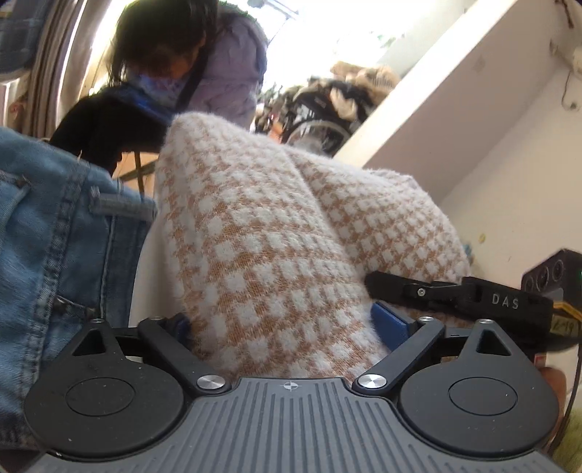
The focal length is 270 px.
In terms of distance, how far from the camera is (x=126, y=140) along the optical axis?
20.83 inches

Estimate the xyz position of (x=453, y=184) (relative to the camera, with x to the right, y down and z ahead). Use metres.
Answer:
(1.115, -0.372, 1.652)

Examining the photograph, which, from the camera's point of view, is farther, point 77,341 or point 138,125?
point 138,125

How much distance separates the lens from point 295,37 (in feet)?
7.15

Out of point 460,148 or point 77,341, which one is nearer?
point 77,341

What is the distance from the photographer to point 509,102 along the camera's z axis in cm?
116.8

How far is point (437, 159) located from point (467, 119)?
33.2 cm

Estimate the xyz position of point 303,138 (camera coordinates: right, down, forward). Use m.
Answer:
(0.059, -0.598, 1.581)

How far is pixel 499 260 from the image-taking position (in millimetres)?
1305

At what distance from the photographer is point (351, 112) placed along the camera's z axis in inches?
59.87

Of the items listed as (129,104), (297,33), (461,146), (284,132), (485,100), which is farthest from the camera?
(297,33)

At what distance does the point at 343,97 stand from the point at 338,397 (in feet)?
5.64

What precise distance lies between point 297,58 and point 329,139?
136.7cm

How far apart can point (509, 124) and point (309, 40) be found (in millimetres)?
2009

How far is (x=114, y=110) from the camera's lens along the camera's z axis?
1.558ft

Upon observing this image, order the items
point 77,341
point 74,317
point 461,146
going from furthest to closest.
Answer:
point 461,146 → point 74,317 → point 77,341

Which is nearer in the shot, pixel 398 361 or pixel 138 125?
pixel 398 361

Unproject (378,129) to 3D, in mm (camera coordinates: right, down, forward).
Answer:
(464, -594, 1371)

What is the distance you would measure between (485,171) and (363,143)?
3.028 feet

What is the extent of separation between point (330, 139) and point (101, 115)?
4.813 feet

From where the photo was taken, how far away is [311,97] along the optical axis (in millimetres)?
1554

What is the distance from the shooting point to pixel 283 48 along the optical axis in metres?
2.25

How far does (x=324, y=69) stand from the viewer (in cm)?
168.6
